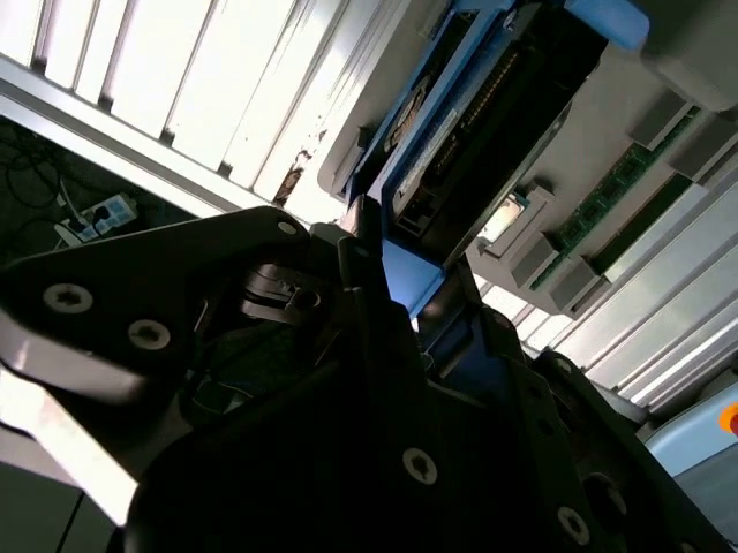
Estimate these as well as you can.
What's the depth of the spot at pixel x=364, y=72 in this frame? Close to 26.5 cm.
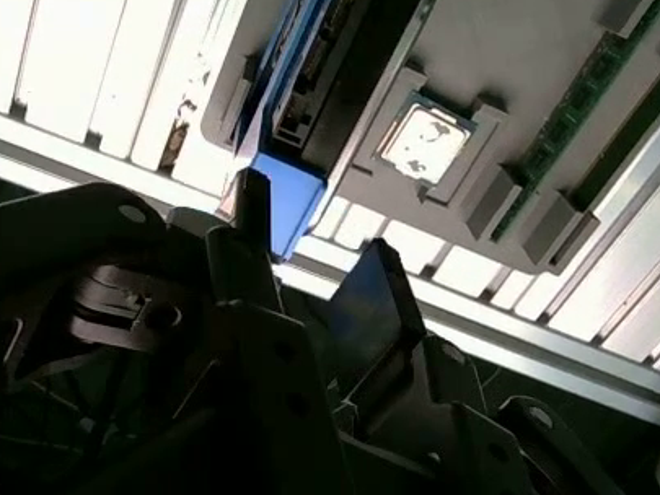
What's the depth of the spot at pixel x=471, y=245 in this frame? Close to 36.5 cm.
